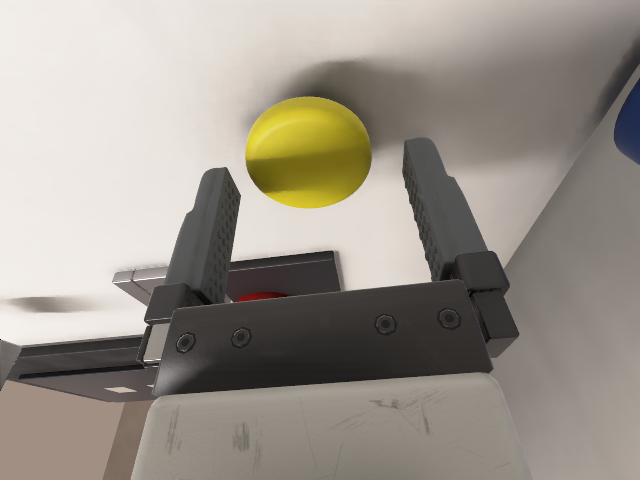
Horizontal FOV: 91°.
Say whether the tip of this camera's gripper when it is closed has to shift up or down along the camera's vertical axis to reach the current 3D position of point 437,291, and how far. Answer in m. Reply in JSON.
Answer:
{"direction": "down", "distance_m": 0.040}

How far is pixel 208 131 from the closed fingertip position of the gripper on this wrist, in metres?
0.06

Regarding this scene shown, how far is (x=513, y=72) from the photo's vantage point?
0.13 metres

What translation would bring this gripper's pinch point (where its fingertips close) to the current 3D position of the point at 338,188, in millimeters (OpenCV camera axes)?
(10, 6, 10)

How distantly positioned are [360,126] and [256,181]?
0.05 metres

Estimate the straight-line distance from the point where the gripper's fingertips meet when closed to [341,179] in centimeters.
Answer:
1.2

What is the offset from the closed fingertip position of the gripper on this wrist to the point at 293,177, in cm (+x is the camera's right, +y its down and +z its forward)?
(-1.0, 0.3, 0.3)

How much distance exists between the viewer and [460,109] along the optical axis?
145 millimetres

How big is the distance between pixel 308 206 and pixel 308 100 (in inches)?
1.91

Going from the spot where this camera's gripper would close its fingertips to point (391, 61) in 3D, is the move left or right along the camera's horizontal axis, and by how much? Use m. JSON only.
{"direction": "right", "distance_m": 0.030}

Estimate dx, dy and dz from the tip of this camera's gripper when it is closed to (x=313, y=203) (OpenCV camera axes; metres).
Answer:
(-0.002, 0.012, 0.017)

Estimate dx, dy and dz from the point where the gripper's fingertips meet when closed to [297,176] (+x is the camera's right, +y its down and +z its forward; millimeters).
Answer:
(-8, 2, 3)

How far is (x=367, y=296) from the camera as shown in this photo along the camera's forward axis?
7.0cm

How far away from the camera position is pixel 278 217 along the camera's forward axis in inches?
7.97

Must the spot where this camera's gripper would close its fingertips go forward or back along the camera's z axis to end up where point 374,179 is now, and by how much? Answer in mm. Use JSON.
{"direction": "forward", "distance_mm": 51}

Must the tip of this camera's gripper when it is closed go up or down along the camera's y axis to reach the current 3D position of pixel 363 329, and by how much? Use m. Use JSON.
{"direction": "down", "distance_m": 0.048}

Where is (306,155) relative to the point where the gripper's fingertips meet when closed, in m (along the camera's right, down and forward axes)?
(-0.004, -0.004, -0.006)

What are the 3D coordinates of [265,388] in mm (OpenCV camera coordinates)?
(-11, 30, 62)

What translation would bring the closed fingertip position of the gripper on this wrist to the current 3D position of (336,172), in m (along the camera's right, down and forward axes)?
(0.008, 0.001, 0.002)

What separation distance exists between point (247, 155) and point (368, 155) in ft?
0.16
